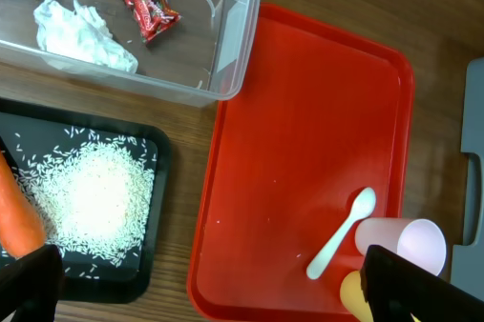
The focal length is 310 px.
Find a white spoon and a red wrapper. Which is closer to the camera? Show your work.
White spoon: at (364, 203), depth ≈ 43.6 cm
Red wrapper: at (156, 17), depth ≈ 35.4 cm
Comparison: 35.4 < 43.6
Answer: red wrapper
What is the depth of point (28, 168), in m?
0.328
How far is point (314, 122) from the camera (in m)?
0.434
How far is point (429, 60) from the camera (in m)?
0.506
